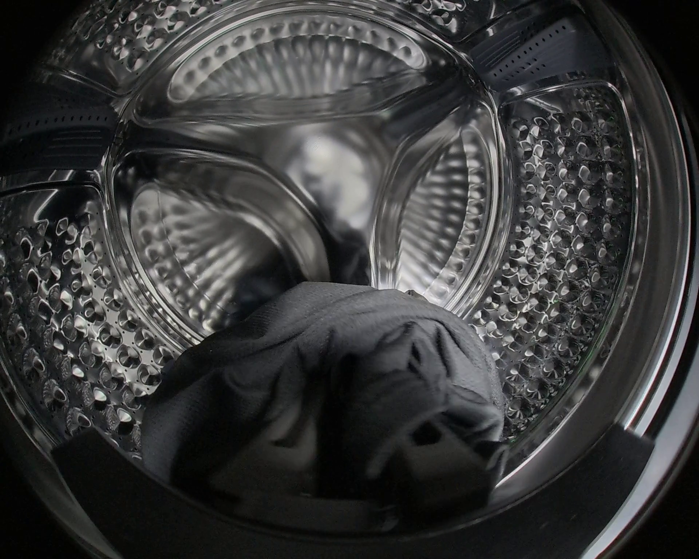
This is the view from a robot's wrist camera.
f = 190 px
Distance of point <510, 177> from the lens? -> 0.189 m
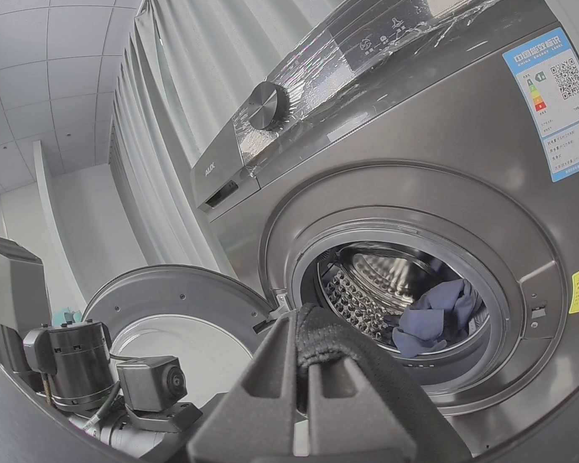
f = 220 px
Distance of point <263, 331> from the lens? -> 0.388 m
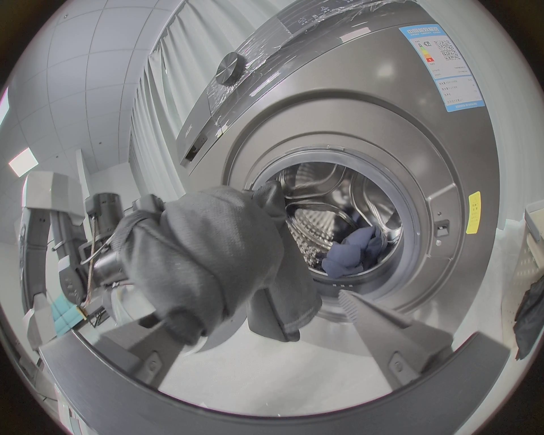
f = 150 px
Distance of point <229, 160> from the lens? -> 0.270 m
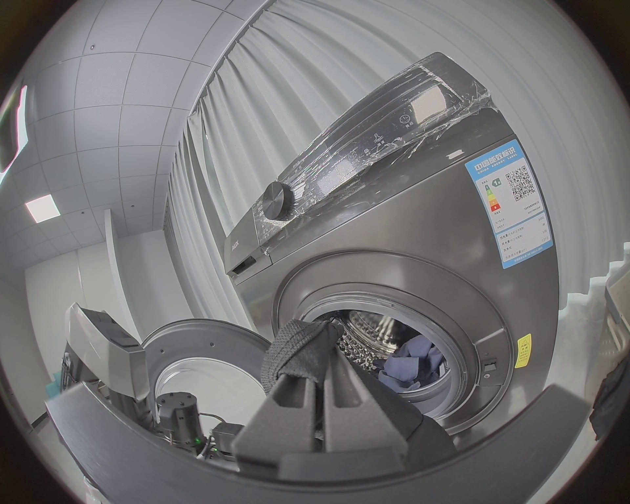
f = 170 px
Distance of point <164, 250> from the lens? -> 3.066 m
